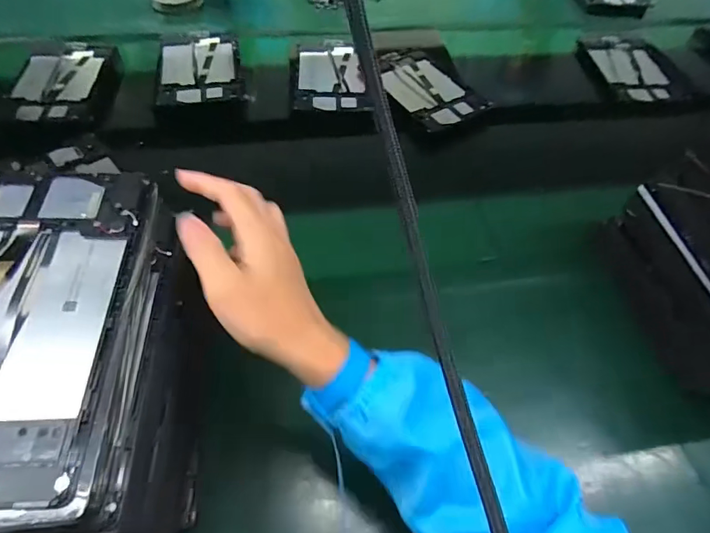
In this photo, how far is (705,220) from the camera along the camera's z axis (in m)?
0.479

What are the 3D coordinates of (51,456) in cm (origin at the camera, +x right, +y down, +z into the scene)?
(-16.5, 10.3, 24.2)

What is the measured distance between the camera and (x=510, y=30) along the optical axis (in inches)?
48.99

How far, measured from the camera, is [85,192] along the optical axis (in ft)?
1.145

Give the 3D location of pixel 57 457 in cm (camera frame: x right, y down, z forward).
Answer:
(-16.2, 10.4, 24.2)

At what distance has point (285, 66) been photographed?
2.901ft

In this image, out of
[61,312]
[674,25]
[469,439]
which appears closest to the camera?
[469,439]

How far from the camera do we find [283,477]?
47.7 centimetres

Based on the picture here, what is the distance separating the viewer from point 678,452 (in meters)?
0.485

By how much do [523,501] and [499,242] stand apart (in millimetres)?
377

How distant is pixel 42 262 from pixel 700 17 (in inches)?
56.37

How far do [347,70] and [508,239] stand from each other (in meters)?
0.486

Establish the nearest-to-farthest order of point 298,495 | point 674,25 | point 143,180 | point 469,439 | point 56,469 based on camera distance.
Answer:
point 469,439
point 56,469
point 143,180
point 298,495
point 674,25

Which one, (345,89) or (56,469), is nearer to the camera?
(56,469)

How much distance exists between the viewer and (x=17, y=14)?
96.9cm

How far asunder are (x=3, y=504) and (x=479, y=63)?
143.8 cm

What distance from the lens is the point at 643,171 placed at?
1.806ft

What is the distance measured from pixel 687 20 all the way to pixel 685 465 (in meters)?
1.133

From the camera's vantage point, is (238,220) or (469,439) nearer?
(469,439)

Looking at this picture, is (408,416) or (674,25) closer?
(408,416)

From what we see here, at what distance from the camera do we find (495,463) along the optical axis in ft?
1.073

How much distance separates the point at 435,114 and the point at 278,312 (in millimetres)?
606

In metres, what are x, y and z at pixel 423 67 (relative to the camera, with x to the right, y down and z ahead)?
(0.131, -0.380, 0.851)
